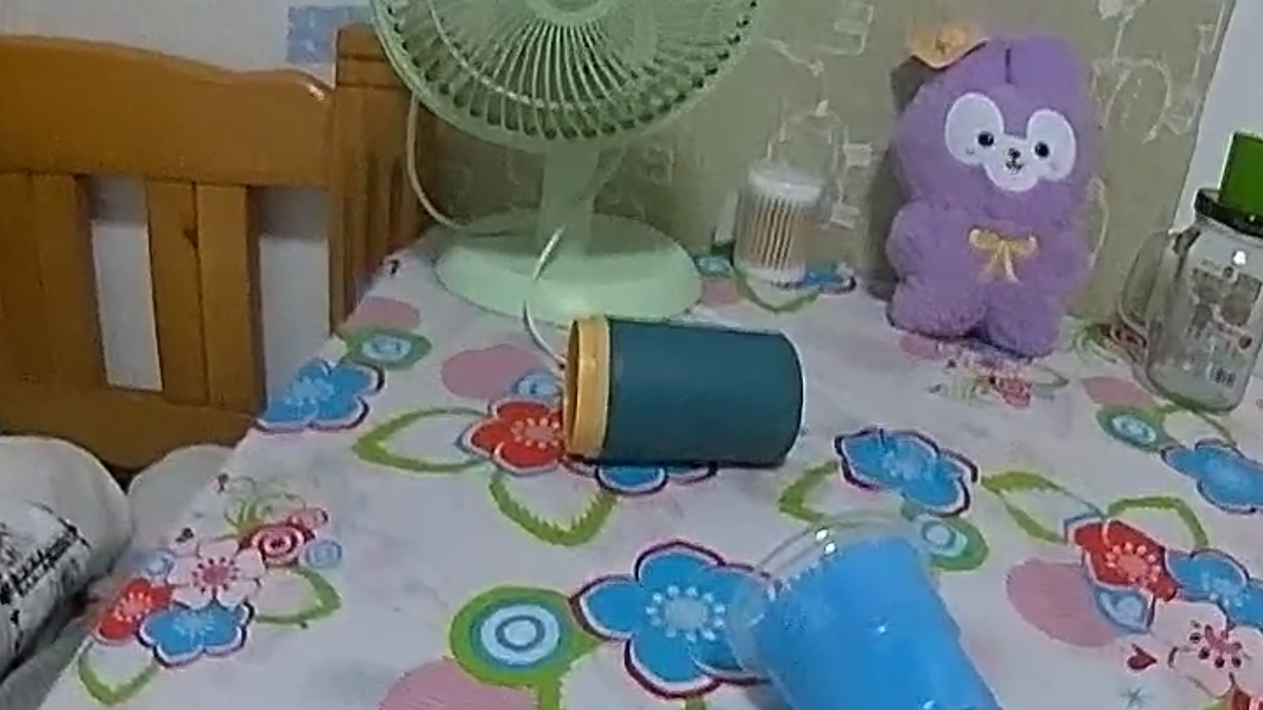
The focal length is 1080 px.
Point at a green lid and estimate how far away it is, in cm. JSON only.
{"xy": [1262, 180], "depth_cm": 62.4}
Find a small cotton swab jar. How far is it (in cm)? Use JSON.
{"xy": [782, 222], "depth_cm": 73.7}
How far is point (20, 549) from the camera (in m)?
0.507
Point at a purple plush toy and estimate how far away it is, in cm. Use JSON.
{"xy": [989, 205], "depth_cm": 67.5}
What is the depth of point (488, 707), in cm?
35.5
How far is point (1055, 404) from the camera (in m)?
0.654
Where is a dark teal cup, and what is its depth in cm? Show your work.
Location: (691, 392)
Endpoints: (564, 389), (802, 404)
Span in pixels = sqrt((802 - 564)^2 + (404 - 389)^2) = 238 px
Physical span ≈ 11.3 cm
Distance = focal length * physical span / span in pixels = 1080 * 11.3 / 238 = 51.3 cm
